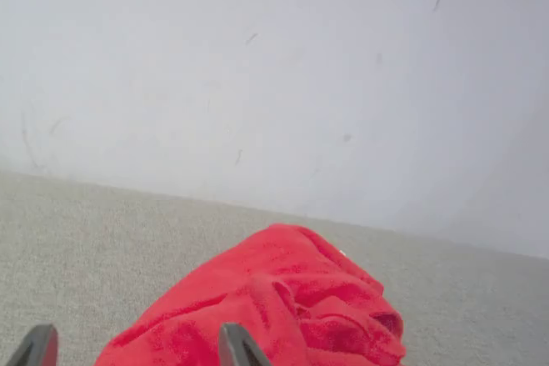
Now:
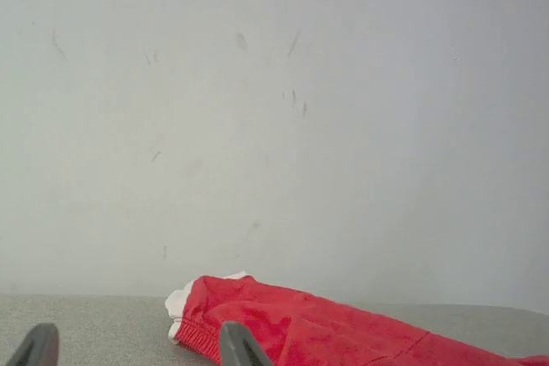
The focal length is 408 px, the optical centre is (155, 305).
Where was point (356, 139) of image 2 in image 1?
[487, 49]
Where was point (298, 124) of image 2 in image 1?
[425, 19]
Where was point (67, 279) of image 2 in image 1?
[129, 173]
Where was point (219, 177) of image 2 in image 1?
[318, 73]
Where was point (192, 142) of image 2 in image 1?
[297, 26]
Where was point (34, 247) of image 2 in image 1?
[99, 132]
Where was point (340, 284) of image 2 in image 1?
[419, 218]
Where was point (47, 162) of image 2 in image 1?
[126, 32]
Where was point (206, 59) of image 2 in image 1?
out of view
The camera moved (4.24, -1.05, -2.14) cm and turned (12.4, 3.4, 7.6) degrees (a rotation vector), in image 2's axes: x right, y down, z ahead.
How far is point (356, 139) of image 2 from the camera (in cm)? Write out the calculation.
In image 1: (487, 49)
Lens distortion: too large to triangulate
Depth by eye ~ 52.7 cm
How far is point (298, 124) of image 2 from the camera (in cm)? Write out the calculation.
In image 1: (425, 19)
Lens distortion: too large to triangulate
Depth by eye ~ 50.7 cm
